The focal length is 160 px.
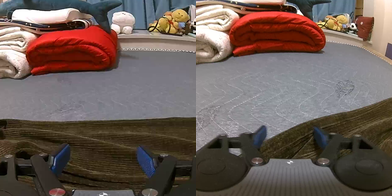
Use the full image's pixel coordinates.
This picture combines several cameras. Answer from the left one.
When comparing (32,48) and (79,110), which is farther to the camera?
(32,48)

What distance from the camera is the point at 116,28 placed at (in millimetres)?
1419

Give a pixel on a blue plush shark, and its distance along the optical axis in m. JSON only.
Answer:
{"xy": [55, 3], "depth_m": 1.054}

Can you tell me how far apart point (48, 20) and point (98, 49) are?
0.47 m

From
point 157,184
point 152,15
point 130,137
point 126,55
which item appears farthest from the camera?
point 152,15

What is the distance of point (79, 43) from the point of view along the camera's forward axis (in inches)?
35.87

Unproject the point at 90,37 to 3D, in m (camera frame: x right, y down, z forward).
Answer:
(-0.052, -0.379, 0.932)

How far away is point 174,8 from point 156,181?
89.70 inches

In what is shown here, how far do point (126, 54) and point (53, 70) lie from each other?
2.050ft

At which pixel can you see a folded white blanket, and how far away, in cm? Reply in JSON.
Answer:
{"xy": [2, 53], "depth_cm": 104.5}

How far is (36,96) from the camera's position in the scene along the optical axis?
2.562ft

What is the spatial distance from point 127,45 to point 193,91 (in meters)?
0.92

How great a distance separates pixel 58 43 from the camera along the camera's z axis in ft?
3.03

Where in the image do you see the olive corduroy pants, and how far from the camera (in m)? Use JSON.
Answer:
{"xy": [126, 135], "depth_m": 0.423}

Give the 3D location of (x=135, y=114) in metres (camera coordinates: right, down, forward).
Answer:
(0.136, 0.058, 0.550)

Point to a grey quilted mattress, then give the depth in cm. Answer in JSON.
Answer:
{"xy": [126, 87], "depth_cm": 75.0}

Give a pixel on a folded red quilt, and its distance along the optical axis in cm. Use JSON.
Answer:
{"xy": [72, 51], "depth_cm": 95.0}

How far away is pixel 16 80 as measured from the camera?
1.06m

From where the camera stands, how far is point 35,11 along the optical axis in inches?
41.53

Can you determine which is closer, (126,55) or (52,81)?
(52,81)

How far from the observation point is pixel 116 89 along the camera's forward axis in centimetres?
73.9

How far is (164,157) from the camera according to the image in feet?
0.28
